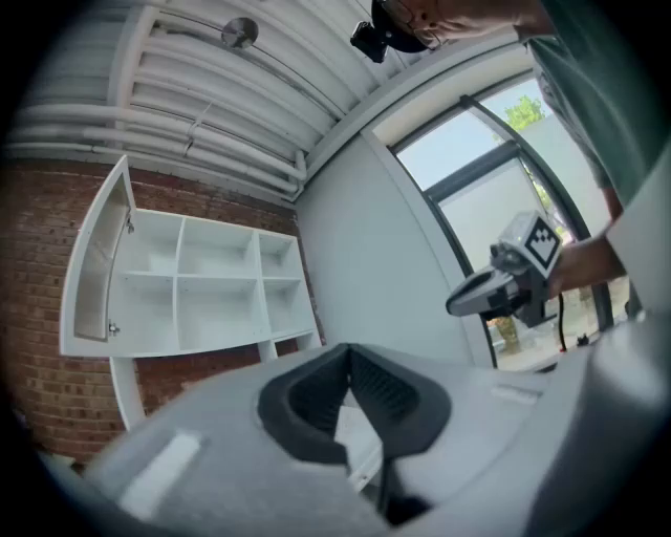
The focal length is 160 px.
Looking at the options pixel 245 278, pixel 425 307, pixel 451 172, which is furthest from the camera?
pixel 451 172

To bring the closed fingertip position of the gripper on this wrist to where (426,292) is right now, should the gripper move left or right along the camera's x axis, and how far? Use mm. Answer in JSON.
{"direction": "right", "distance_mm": 479}

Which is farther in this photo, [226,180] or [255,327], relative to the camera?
[226,180]

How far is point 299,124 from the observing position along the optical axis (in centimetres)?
118.2

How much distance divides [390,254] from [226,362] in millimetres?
1223

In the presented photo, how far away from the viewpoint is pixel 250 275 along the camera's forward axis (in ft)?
2.833

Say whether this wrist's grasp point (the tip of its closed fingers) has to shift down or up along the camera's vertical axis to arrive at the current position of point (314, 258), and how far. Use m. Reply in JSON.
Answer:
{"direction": "up", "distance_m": 0.115}

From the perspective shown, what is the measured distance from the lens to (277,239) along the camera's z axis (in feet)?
3.417

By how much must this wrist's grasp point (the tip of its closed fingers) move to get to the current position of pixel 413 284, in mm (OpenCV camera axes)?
(421, 64, 784)

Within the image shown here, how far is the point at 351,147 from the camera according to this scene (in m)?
1.305

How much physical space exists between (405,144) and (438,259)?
1.310m

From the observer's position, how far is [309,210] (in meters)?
1.562

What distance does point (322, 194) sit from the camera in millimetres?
1471

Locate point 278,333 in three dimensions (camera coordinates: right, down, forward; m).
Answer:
(-0.335, 0.360, 0.768)

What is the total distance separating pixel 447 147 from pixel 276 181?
5.241 ft

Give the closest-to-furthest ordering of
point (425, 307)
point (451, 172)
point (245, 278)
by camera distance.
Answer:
point (245, 278) → point (425, 307) → point (451, 172)

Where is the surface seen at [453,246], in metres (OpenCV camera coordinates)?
(0.777, -0.127, 0.966)

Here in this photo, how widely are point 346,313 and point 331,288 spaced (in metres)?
0.232

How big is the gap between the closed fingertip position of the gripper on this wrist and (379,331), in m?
0.993

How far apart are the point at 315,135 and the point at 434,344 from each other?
6.670 feet

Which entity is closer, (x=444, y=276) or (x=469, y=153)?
(x=444, y=276)

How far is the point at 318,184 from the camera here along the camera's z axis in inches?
60.29

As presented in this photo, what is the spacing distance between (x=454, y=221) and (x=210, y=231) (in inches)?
67.24

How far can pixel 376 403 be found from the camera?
7.8 centimetres

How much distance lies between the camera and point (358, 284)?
112.8 centimetres

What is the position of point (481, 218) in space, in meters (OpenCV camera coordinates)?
(1.092, -0.363, 0.971)

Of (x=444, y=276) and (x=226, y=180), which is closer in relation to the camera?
(x=444, y=276)
